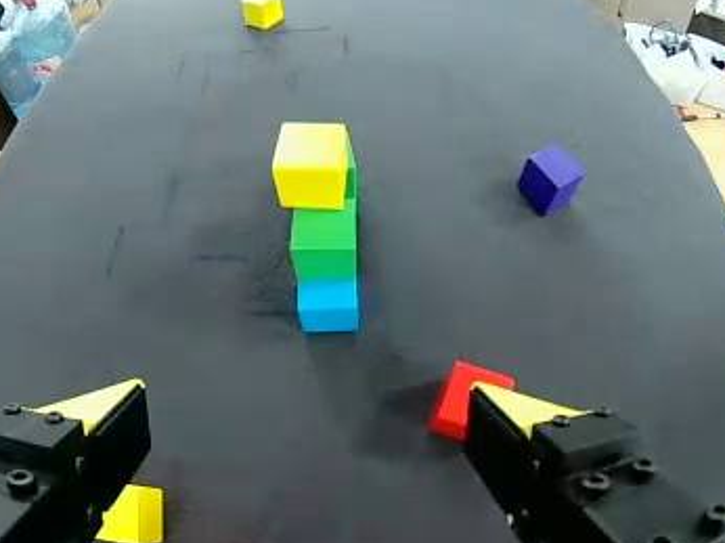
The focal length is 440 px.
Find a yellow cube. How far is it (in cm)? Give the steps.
Location: (311, 154)
Edges: (308, 206), (311, 124)
Apparent size = √((311 - 308)² + (206 - 124)²) = 82 px
Real size ≈ 3.9 cm
Distance from the camera = focal length · real size / apparent size = 440 · 3.9 / 82 = 20.9 cm
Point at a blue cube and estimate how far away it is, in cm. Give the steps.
Location: (330, 302)
Edges: (298, 306), (357, 306)
Apparent size = 357 - 298 = 59 px
Real size ≈ 2.9 cm
Distance from the camera = focal length · real size / apparent size = 440 · 2.9 / 59 = 21.6 cm
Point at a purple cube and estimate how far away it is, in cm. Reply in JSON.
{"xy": [547, 181], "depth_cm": 24.8}
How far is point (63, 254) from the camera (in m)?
0.29
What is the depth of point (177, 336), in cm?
24.6
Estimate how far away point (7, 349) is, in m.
0.25
